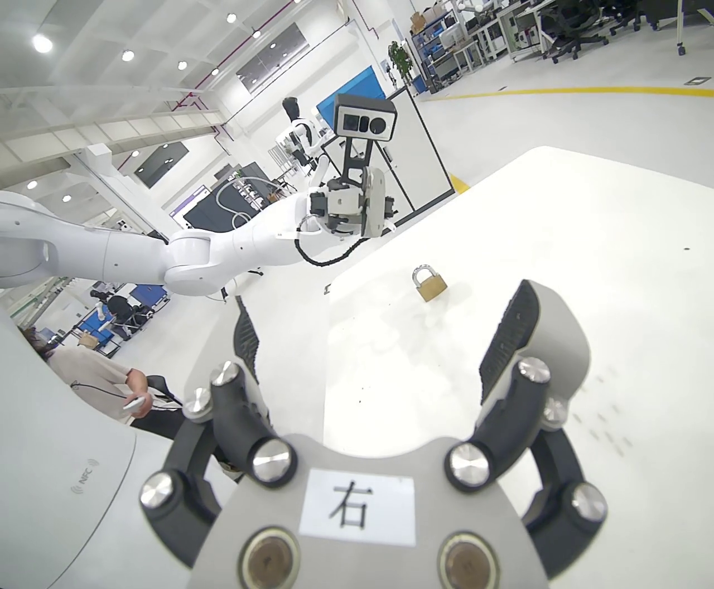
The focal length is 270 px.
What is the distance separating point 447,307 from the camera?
1.350ft

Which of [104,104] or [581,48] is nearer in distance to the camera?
[581,48]

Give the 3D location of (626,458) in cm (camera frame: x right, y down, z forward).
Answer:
(20.0, 13.5, 18.7)

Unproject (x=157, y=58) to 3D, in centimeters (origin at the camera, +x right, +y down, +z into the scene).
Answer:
(-347.5, -374.7, 407.4)

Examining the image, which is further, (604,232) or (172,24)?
(172,24)

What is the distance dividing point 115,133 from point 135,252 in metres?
6.09

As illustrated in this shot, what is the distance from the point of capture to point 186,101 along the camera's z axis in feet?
17.95

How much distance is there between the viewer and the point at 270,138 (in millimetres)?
5957

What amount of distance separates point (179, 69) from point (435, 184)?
5.91 meters

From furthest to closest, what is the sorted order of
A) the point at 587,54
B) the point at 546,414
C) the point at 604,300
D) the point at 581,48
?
the point at 581,48 → the point at 587,54 → the point at 604,300 → the point at 546,414

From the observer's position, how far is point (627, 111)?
5.709ft

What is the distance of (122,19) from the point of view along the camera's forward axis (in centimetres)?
291.2

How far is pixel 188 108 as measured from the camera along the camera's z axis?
5515mm

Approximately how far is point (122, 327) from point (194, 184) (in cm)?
328.5

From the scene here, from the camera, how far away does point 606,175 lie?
40.5cm

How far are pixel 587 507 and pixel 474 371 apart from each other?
27.6 centimetres

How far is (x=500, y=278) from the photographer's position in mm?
390

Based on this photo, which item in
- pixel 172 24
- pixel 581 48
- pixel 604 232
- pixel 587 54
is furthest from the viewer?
pixel 172 24

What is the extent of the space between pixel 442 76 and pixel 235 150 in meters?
4.63

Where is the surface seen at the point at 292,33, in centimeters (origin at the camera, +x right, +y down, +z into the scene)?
(-150.0, -524.7, 535.1)

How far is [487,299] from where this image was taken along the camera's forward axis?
1.230 ft

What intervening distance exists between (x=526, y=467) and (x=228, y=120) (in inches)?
289.96

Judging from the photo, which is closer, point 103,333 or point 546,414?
point 546,414
